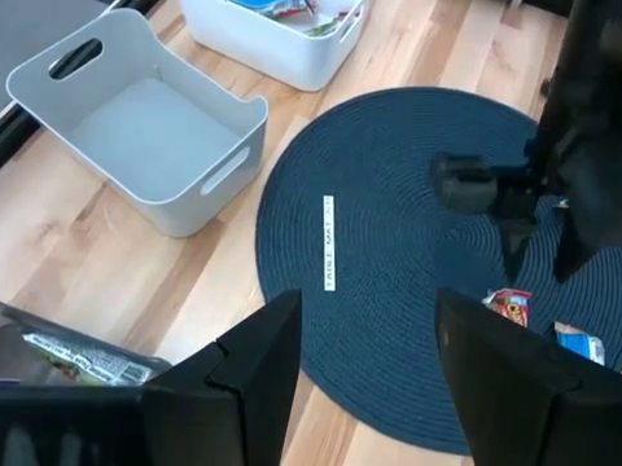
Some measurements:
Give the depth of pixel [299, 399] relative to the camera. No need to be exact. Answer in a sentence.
Relative to the camera, pixel [299, 399] sits at a depth of 14 in.
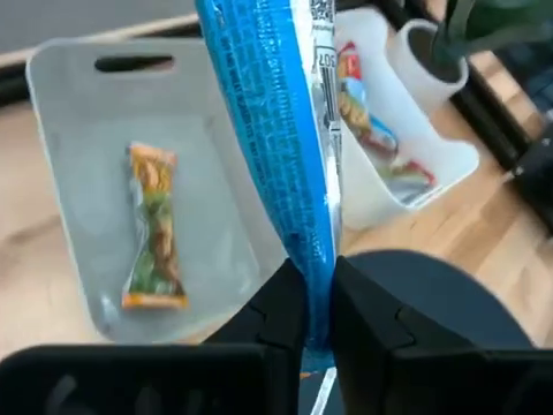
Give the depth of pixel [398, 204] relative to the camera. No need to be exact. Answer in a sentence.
Relative to the camera, pixel [398, 204] sits at a depth of 12 in.
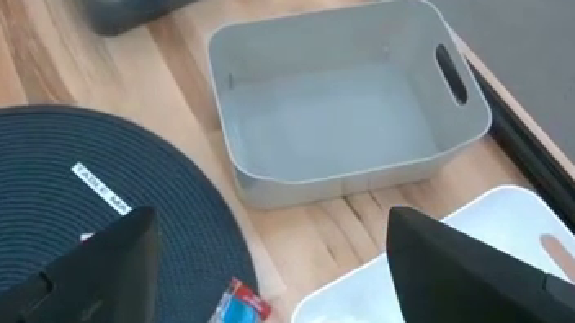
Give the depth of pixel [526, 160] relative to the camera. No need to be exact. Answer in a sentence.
Relative to the camera, pixel [526, 160] sits at a depth of 18 in.
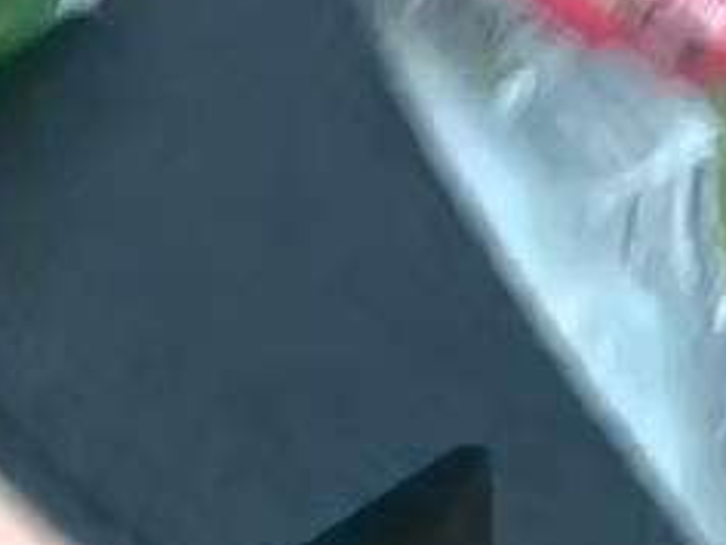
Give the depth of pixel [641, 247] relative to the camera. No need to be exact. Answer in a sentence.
Relative to the camera, pixel [641, 247] sits at a depth of 4 in.
